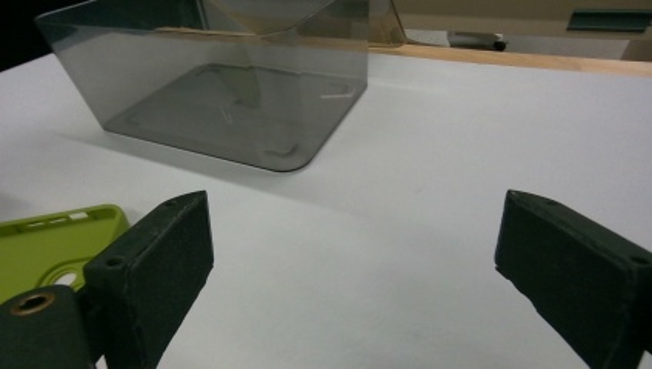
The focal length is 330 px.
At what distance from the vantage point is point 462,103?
0.300 metres

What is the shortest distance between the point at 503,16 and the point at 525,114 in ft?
3.846

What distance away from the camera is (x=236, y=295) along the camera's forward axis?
17.3 centimetres

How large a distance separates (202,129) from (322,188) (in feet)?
0.335

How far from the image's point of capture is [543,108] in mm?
284

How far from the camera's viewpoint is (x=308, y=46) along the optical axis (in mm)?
205

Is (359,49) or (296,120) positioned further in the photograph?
(359,49)

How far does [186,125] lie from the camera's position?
0.834 ft

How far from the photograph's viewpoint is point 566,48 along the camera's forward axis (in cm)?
175.7

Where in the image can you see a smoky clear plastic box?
[223, 85]

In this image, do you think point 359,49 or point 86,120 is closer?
point 359,49

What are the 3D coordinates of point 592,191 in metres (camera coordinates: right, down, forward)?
(0.169, 0.004, 0.208)

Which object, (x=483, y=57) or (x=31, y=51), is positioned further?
(x=31, y=51)

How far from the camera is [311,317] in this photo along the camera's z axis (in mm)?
161

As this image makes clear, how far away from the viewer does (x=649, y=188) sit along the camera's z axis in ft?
0.677

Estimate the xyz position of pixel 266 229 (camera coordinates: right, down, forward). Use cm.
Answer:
(-3.6, 2.8, 20.6)

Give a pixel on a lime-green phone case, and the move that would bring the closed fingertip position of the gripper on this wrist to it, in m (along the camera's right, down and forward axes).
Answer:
[46,246], offset (-0.181, 0.030, 0.092)

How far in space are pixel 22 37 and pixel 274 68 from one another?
4.599 ft

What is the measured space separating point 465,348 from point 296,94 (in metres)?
0.164
